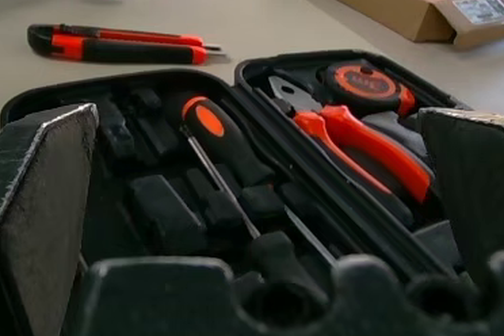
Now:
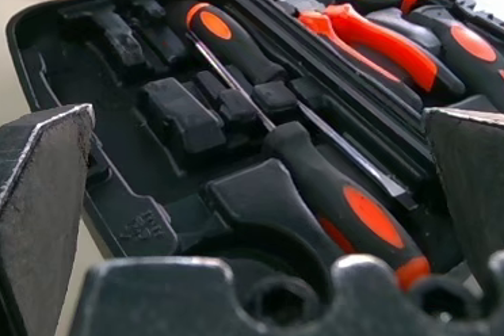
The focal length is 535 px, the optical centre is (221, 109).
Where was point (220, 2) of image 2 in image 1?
[217, 96]
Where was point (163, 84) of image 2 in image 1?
[149, 182]
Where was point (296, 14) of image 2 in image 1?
[291, 113]
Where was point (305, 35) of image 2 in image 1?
[298, 137]
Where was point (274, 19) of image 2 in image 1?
[269, 118]
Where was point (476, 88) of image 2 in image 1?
hidden
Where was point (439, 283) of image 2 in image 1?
on the gripper
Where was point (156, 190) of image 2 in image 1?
hidden
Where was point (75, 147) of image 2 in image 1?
on the gripper
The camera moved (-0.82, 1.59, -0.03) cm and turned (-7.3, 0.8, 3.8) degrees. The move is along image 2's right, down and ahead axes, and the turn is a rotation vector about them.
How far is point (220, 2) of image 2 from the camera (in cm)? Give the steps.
Same point in image 1: (217, 96)
Lens distortion: small
Corrected for the turn = (217, 96) rotated by (7.3, -0.8, -3.8) degrees = (206, 28)
Parallax in y = 28 − 2 = 26 px
Pixels from centre = 28 − 109 = -81 px
Depth = (focal length × move down − pixels from centre × move ahead) ÷ parallax = (535 × 1.59 − (-81) × (-0.03)) ÷ 26 = (850.65 − 2.43) ÷ 26 = 848.22 ÷ 26 = 32.6 cm
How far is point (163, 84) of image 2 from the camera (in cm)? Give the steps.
Same point in image 1: (149, 182)
Lens distortion: small
Corrected for the turn = (149, 182) rotated by (7.3, -0.8, -3.8) degrees = (145, 118)
Parallax in y = 118 − 84 = 34 px
Pixels from centre = 118 − 109 = 9 px
Depth = (focal length × move down − pixels from centre × move ahead) ÷ parallax = (535 × 1.59 − 9 × (-0.03)) ÷ 34 = (850.65 − (-0.27)) ÷ 34 = 850.92 ÷ 34 = 25.0 cm
